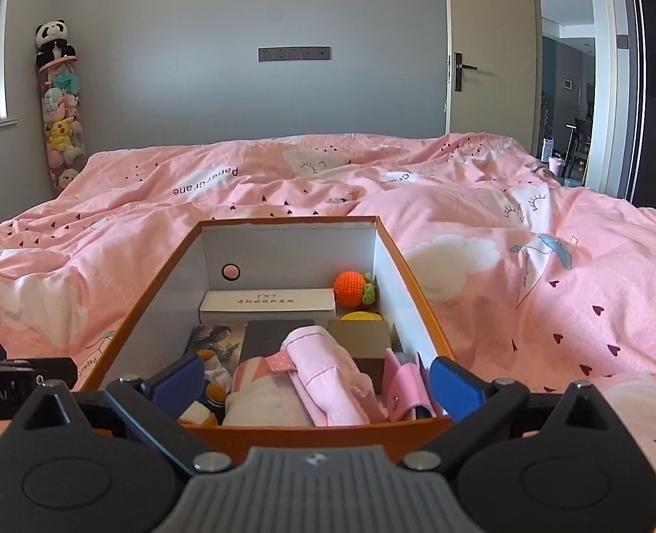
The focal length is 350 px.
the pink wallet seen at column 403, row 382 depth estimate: 227 mm
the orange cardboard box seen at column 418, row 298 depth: 261 mm
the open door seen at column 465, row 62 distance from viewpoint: 1833 mm
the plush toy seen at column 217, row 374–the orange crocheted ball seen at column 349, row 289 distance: 190 mm
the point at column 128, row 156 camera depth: 1102 mm
